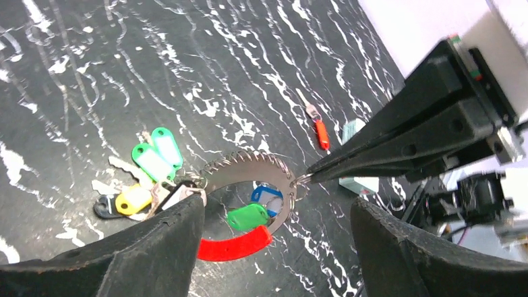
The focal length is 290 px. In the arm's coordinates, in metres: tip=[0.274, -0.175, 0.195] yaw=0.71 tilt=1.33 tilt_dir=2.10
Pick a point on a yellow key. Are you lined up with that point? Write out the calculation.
Yellow key: at (131, 200)
Spot straight below the gripper: (168, 240)
Gap right in the picture ~ -0.039 m
Gap up in the picture ~ 0.031 m
Picture right, in the arm's axes = (cos(yaw), sin(yaw)) = (cos(0.71), sin(0.71)) = (0.758, 0.652)
Picture up, in the arm's axes = (-sin(yaw), cos(yaw)) = (-0.652, 0.758)
Move = gap right * picture right + gap up * picture up = -0.039 * (0.758, 0.652) + 0.031 * (-0.652, 0.758) = (-0.050, -0.002) m
Target = tip + move = (0.274, -0.175) + (-0.050, -0.002) = (0.224, -0.177) m
Distance to move = sqrt((-0.050)**2 + (-0.002)**2) = 0.050 m
Lined up (within 0.02 m)? 0.050 >= 0.02, so no
